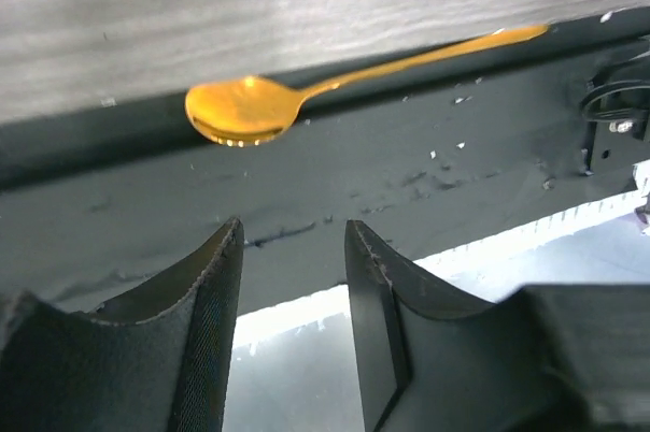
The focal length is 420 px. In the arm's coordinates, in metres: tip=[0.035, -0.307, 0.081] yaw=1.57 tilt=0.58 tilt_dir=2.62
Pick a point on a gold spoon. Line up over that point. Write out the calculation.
Gold spoon: at (249, 110)
Where the gripper would land: (255, 163)
Gap right in the picture ≈ -0.003 m
Gap up in the picture ≈ 0.028 m
Picture right, in the arm's axes = (cos(yaw), sin(yaw)) = (cos(1.57), sin(1.57)) = (0.001, 1.000)
Picture up, in the arm's axes = (-sin(yaw), cos(yaw)) = (-1.000, 0.001)
Move = gap right · picture right + gap up · picture up = -0.003 · (0.001, 1.000) + 0.028 · (-1.000, 0.001) = (-0.028, -0.003) m
New position = tip + move = (0.035, -0.307) + (-0.028, -0.003) = (0.007, -0.310) m
Distance to move = √((-0.028)² + (-0.003)²) = 0.028 m
Lined up before the move (within 0.02 m)? 0.028 ≥ 0.02, so no
